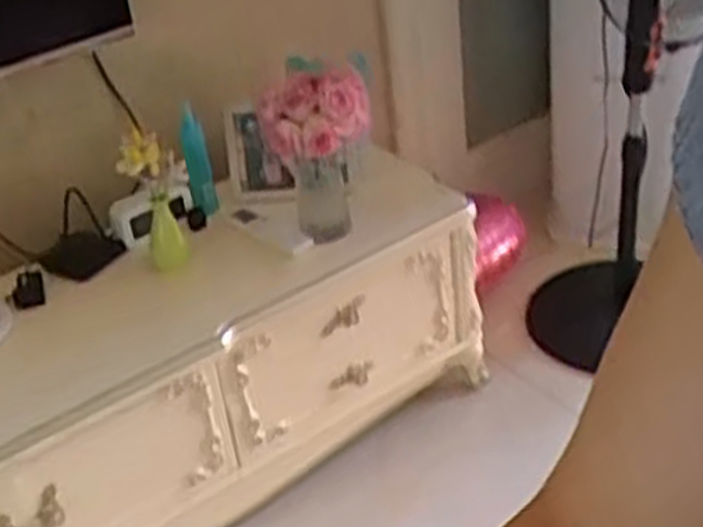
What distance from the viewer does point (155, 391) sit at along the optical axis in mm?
1496

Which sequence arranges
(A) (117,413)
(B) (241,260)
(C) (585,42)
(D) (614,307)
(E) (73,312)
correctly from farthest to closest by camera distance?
1. (C) (585,42)
2. (D) (614,307)
3. (B) (241,260)
4. (E) (73,312)
5. (A) (117,413)

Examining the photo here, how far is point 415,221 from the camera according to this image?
176.2 centimetres

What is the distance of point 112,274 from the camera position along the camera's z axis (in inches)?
66.75

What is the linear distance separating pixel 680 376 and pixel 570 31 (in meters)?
2.15

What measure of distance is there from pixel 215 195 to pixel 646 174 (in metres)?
0.88

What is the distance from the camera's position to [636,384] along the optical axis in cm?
37.0

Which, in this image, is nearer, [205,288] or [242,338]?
[242,338]

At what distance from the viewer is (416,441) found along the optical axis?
6.228ft

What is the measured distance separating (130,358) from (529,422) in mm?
751

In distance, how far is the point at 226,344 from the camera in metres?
1.56

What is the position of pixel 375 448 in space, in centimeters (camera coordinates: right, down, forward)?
(4.3, 33.6, 187.2)

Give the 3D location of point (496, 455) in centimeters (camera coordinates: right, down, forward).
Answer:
(26.5, 35.2, 190.0)

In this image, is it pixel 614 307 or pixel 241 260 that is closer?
pixel 241 260

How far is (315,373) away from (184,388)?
263 millimetres

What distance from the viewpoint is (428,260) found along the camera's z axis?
1.80 metres

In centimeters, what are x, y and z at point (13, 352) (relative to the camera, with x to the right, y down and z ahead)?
(-51.6, 13.6, 155.4)

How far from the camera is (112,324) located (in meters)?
1.65

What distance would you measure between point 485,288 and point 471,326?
0.41 metres

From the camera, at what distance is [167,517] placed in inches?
63.86

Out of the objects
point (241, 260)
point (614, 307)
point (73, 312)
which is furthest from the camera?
point (614, 307)

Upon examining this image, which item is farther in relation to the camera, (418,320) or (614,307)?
(614,307)

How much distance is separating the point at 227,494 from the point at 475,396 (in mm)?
538
